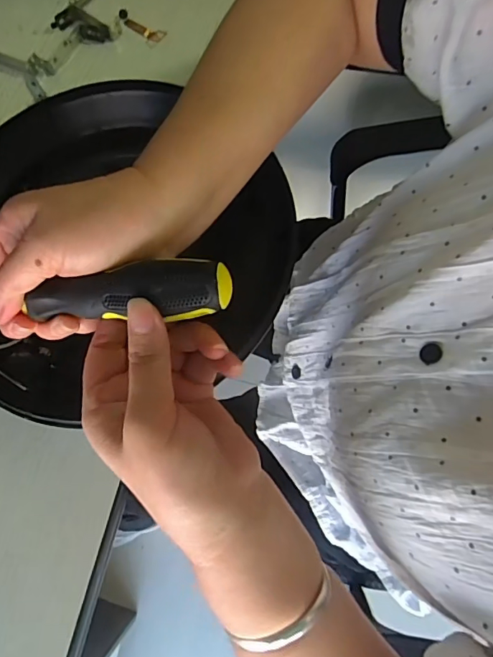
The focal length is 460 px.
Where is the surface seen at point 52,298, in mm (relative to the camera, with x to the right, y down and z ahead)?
(-97, -16, 220)

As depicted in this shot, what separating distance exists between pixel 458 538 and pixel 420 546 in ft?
0.08

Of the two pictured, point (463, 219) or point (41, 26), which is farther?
point (41, 26)

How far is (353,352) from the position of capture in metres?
0.28

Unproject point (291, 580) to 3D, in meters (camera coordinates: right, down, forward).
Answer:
(0.019, 0.116, 0.236)

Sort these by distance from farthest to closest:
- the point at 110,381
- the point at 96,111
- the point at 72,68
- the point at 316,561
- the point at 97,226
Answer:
the point at 72,68 > the point at 96,111 > the point at 316,561 > the point at 110,381 > the point at 97,226

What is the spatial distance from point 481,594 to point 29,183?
0.38m

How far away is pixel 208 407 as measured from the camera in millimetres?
245

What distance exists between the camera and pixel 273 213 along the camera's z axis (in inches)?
12.69

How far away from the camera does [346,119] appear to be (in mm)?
625

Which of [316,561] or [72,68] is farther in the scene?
[72,68]

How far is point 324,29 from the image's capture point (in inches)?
9.86

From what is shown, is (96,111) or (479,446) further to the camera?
(96,111)

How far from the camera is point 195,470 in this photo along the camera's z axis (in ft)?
0.65

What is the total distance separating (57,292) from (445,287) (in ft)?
0.62

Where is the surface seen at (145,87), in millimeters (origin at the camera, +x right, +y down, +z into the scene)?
(-80, -191, 335)

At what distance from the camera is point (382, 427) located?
0.26 meters

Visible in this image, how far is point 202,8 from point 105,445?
393mm

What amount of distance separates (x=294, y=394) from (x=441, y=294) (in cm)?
19.1

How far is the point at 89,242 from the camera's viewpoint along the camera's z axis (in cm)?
20.6

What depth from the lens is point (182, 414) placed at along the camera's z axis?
0.21m

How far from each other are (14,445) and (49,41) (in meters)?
0.37

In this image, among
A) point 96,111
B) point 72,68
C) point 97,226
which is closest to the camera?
point 97,226
